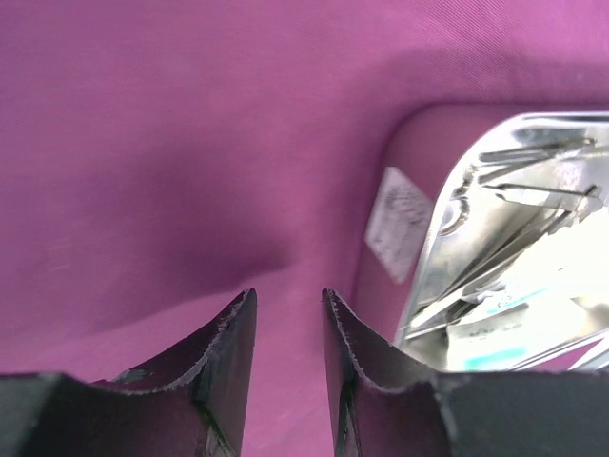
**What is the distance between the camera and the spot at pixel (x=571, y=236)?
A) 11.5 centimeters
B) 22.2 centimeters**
B)

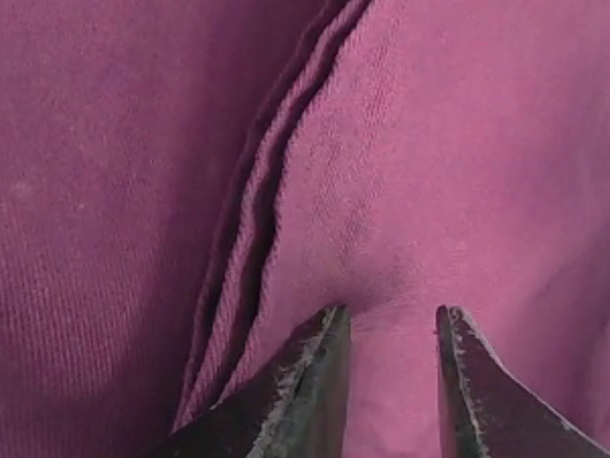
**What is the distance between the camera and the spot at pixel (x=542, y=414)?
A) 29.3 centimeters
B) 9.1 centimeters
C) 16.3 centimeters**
B)

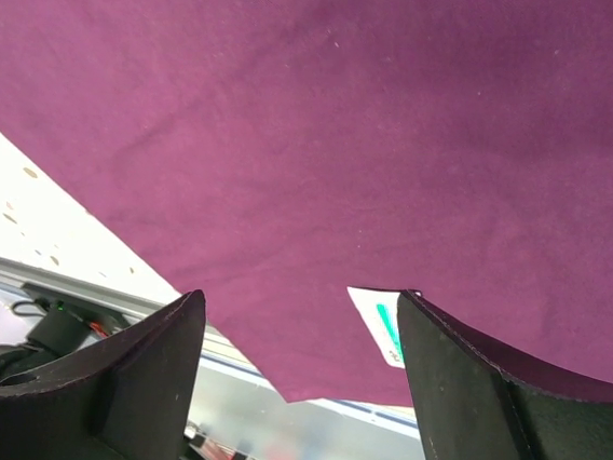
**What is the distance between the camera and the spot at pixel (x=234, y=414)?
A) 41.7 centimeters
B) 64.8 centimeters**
B)

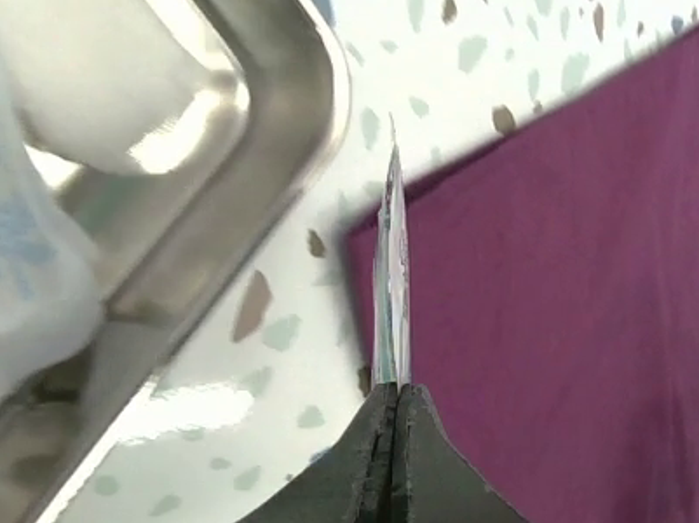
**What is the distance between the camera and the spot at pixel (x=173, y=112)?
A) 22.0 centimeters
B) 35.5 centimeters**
A)

